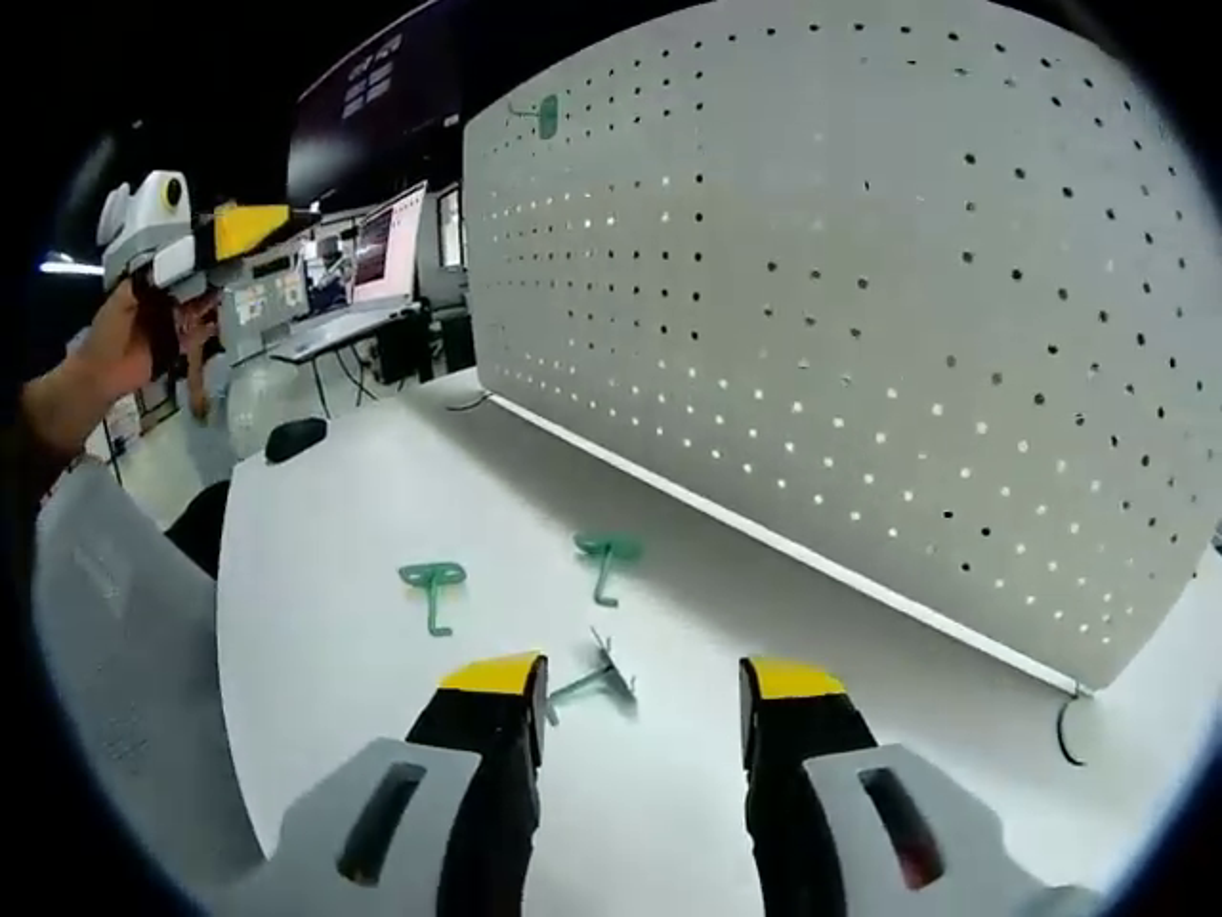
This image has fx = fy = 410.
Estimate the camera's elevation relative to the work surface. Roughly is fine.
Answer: It's 0.18 metres up.
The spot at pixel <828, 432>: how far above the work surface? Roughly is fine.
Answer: Its height is 0.09 metres.
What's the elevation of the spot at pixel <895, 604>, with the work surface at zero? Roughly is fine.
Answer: Its height is 0.00 metres.
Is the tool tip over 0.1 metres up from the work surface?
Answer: no
